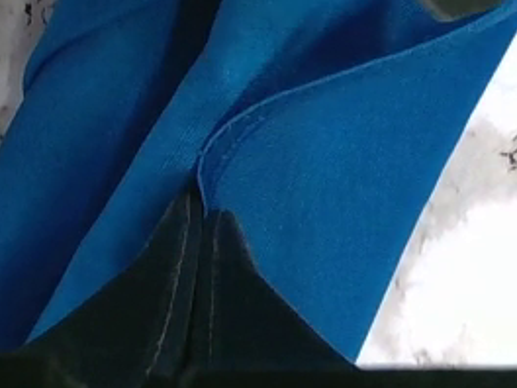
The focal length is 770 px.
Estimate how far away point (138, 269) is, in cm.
10.8
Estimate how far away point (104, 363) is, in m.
0.075
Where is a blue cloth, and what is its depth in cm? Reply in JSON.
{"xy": [232, 48], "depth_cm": 14.5}
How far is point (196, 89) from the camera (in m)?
0.145
